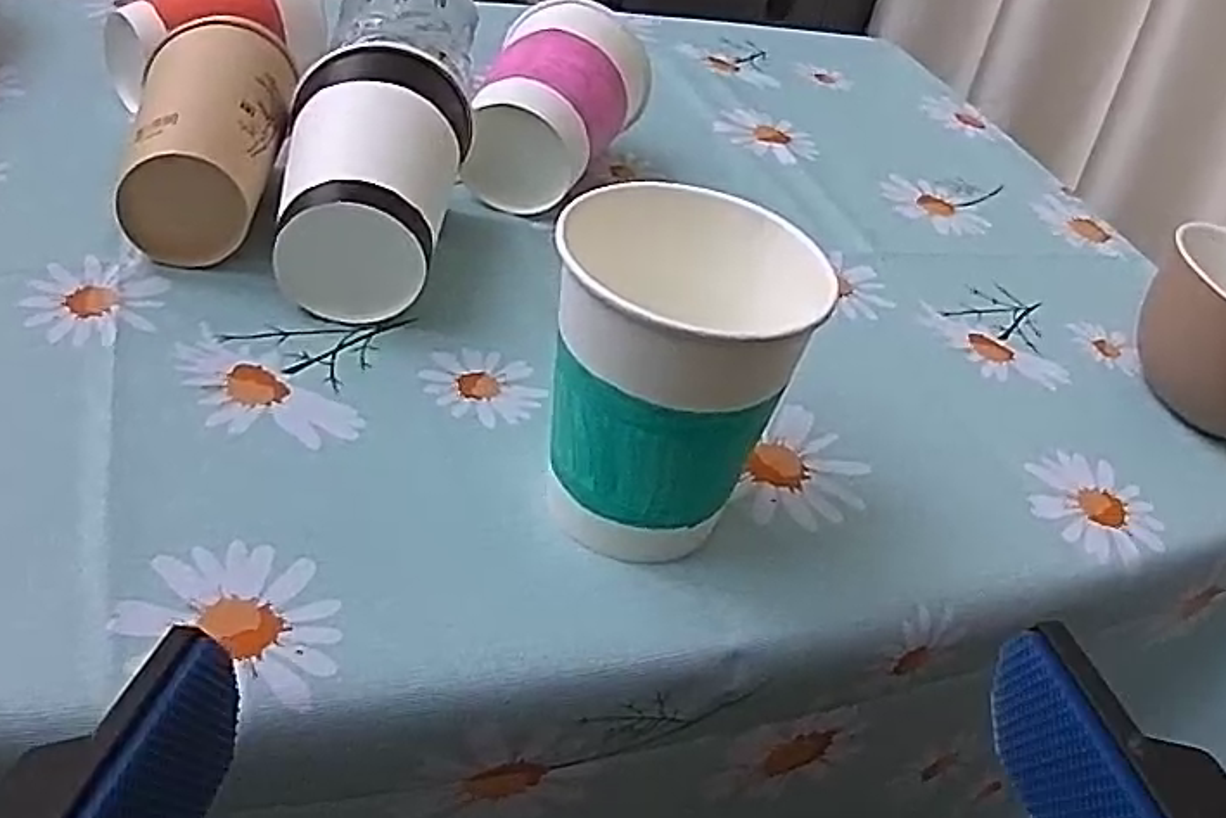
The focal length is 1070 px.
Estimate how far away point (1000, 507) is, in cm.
36.3
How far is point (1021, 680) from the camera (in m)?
0.11
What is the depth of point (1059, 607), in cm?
33.8
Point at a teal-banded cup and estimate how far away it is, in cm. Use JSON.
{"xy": [699, 364], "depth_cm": 25.6}
